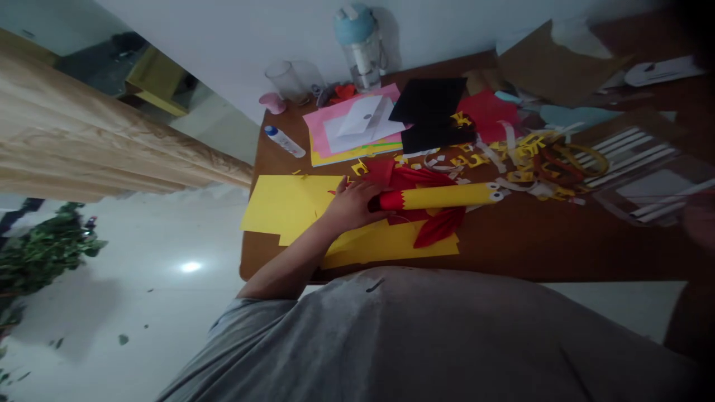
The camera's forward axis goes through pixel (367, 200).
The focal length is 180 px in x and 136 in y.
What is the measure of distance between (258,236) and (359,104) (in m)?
0.535

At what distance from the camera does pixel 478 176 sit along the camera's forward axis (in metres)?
0.378

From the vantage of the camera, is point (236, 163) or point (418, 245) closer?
point (418, 245)

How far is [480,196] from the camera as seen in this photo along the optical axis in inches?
12.46

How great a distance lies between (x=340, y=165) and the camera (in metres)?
0.459

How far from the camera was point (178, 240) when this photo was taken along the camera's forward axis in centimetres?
197.2

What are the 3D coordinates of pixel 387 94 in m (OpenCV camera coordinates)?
(0.056, -0.384, 0.480)

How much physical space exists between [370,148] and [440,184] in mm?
213

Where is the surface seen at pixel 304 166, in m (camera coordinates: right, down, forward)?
(-0.173, -0.120, 0.482)

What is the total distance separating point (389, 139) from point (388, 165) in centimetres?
9.7

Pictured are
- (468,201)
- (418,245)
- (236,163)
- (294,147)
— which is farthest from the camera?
(236,163)

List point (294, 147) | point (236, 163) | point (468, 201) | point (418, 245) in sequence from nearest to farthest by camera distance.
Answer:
point (468, 201) < point (418, 245) < point (294, 147) < point (236, 163)

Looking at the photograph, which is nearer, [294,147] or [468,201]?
[468,201]

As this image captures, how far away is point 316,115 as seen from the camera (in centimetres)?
51.3

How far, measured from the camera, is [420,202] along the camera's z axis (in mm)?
336

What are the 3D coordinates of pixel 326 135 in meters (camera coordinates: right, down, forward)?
(-0.116, -0.243, 0.498)

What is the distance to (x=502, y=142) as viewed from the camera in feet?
1.249

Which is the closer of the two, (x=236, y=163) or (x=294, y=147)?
(x=294, y=147)

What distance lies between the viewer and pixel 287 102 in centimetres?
57.2

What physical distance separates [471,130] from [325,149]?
358mm

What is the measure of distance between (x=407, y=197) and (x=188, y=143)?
791 millimetres

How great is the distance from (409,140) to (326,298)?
1.477 ft

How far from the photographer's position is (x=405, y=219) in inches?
14.33
